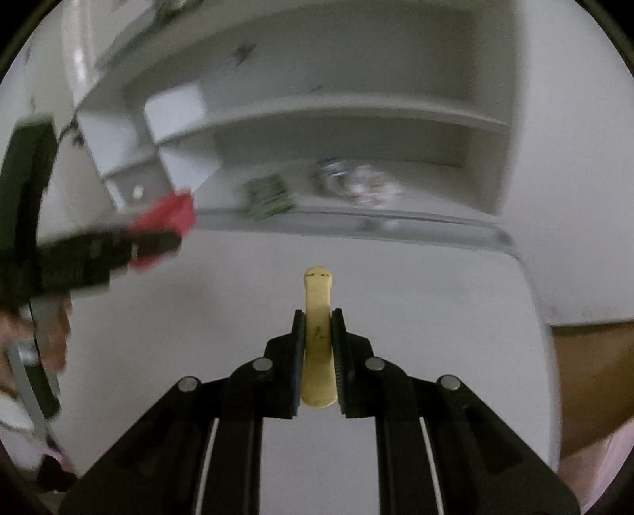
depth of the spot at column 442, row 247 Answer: ~246 millimeters
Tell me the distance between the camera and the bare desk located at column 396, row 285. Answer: ~222 millimeters
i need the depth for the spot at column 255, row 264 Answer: ~269 millimeters
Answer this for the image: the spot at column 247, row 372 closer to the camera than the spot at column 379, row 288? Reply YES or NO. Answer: YES
